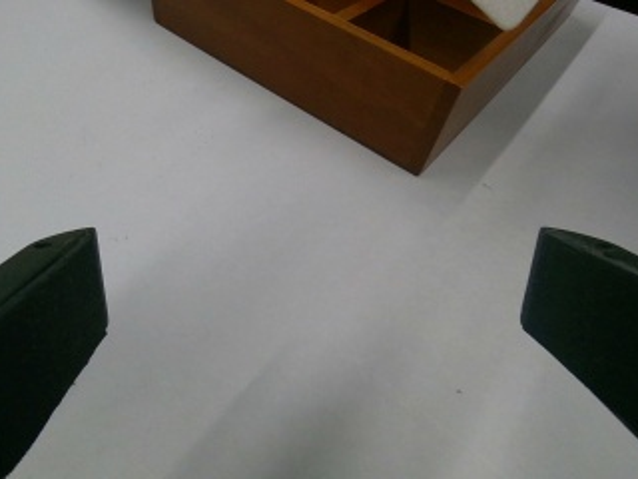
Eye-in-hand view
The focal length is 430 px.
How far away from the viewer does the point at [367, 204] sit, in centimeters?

Estimated at 20.1 cm.

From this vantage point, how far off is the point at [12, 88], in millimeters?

About 209 mm from the camera.

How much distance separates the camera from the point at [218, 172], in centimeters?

Estimated at 19.7 cm.

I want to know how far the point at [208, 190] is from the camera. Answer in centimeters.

19.0 cm or so.

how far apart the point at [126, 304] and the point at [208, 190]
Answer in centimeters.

About 6.3 cm apart.

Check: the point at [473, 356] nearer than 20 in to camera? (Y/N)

Y

